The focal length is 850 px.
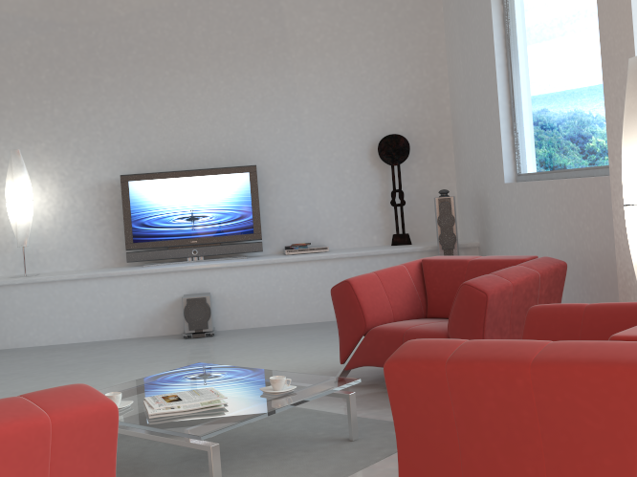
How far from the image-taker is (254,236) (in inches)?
333

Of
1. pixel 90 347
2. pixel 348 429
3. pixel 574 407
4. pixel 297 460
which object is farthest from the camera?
pixel 90 347

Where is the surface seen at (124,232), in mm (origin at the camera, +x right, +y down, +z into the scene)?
(-1918, -56, 8312)

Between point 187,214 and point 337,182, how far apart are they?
5.19 ft

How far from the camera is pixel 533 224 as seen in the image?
6.87m

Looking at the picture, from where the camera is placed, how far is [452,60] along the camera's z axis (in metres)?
8.65

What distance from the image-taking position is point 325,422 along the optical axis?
4.55 metres

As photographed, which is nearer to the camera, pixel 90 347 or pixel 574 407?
pixel 574 407

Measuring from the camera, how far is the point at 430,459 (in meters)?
2.93

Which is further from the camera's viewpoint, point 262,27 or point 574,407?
point 262,27

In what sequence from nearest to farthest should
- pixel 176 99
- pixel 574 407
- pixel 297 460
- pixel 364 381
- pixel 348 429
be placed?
1. pixel 574 407
2. pixel 297 460
3. pixel 348 429
4. pixel 364 381
5. pixel 176 99

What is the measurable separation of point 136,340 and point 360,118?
3.20 metres

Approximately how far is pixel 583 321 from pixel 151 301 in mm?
5262

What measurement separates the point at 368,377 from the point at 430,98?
4084 mm

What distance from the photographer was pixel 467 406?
278 centimetres

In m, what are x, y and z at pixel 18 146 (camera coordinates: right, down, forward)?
(-3.03, -0.93, 8.39)

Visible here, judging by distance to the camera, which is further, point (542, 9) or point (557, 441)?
point (542, 9)

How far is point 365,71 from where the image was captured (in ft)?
28.8

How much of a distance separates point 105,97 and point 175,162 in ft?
3.17

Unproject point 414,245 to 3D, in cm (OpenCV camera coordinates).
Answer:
(95, 6, 852)

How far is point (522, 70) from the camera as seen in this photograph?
7.14 m

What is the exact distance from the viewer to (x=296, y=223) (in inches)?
345

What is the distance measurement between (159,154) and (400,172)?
2.46 m
